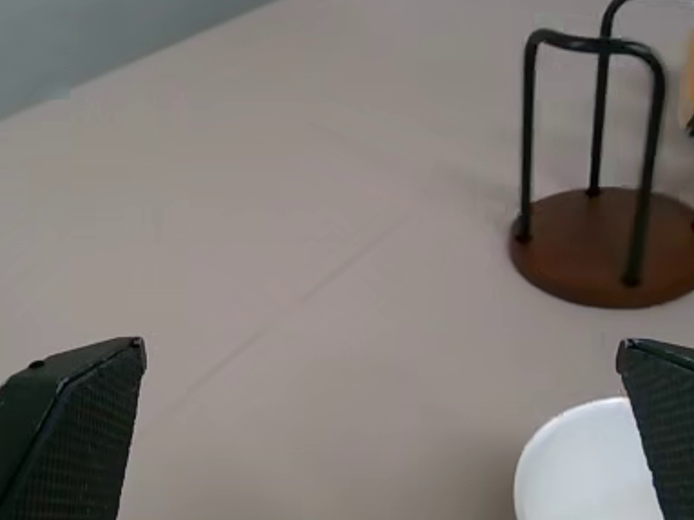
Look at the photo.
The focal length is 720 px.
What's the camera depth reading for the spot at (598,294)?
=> ~35.3cm
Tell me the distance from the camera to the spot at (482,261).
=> ~39.1cm
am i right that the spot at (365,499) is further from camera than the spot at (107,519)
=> Yes
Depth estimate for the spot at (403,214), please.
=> ~43.5cm
